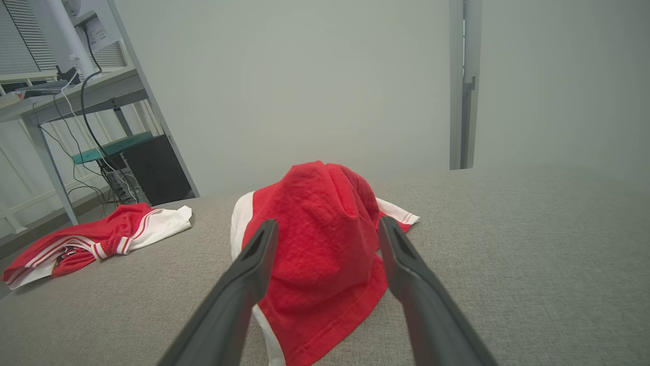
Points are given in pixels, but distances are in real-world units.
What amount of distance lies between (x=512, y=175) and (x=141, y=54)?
106.4 centimetres

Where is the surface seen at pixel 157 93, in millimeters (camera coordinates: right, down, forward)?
(-567, -376, 833)

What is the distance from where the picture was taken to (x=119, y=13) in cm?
73.1

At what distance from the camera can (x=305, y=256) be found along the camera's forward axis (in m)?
0.19

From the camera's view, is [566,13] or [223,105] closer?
[566,13]

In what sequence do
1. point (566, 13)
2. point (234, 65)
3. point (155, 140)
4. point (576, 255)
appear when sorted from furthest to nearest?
point (155, 140) → point (234, 65) → point (566, 13) → point (576, 255)

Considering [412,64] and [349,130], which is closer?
[412,64]

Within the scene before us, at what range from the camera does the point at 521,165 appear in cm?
44.0

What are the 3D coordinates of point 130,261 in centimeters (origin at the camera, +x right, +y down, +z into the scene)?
(-30.8, 9.0, 39.0)

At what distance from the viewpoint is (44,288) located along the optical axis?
38.3cm

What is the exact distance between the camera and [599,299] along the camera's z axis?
0.19m

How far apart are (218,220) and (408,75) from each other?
0.59m

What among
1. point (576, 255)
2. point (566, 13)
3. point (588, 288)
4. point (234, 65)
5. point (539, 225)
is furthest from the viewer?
point (234, 65)

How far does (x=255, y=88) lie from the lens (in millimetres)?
759

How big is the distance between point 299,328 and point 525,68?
0.78 m

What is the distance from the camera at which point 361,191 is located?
22.9 centimetres

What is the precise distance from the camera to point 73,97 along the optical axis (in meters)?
0.94

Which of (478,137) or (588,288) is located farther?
(478,137)

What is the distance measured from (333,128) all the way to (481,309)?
0.65 metres

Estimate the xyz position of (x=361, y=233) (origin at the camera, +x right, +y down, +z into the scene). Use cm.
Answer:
(2.7, 2.1, 18.3)

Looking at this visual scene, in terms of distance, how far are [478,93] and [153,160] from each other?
177.4 centimetres

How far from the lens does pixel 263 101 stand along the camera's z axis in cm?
77.3

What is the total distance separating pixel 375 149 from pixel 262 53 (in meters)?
0.43
